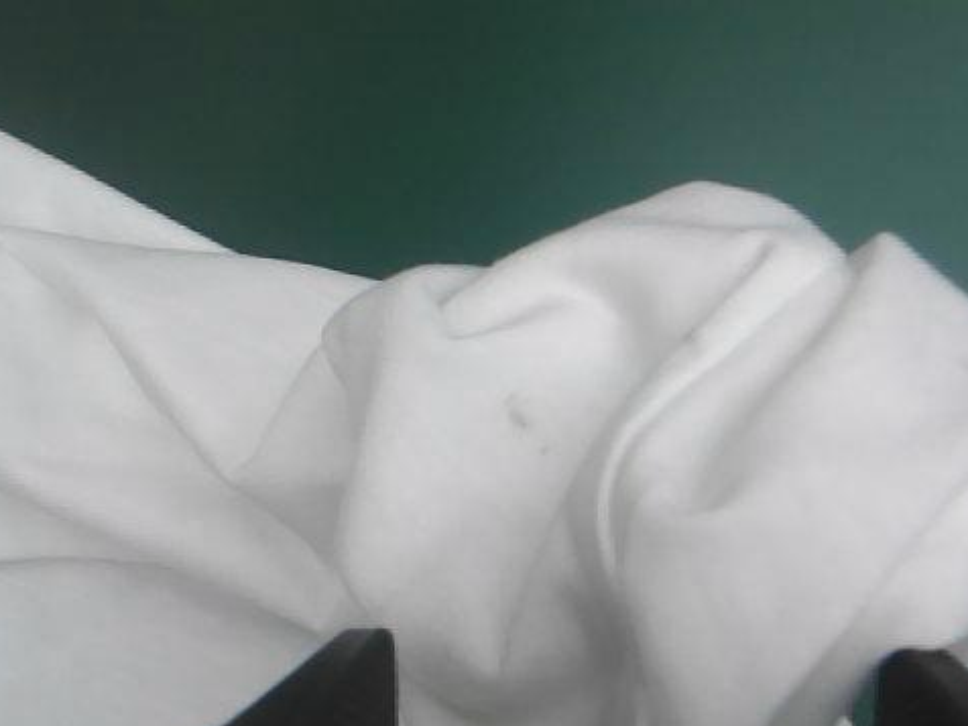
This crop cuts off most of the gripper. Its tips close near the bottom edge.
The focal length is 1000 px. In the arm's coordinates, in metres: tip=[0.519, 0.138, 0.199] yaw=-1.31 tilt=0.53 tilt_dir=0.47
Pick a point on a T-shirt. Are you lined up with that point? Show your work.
T-shirt: at (686, 468)
Spot straight below the gripper: (634, 705)
Offset right in the picture ≈ 0.007 m
Offset up in the picture ≈ 0.028 m
Picture right, in the arm's axes = (cos(yaw), sin(yaw)) = (cos(-1.31), sin(-1.31)) = (0.258, -0.966)
Picture up, in the arm's axes = (-sin(yaw), cos(yaw)) = (0.966, 0.258)
Move = offset right · picture right + offset up · picture up = 0.007 · (0.258, -0.966) + 0.028 · (0.966, 0.258) = (0.029, 0.000) m
Target = tip + move = (0.519, 0.138) + (0.029, 0.000) = (0.548, 0.138) m
Distance to move = √(0.029² + 0.000²) = 0.029 m
Lined up (within 0.02 m)? 0.029 ≥ 0.02, so no
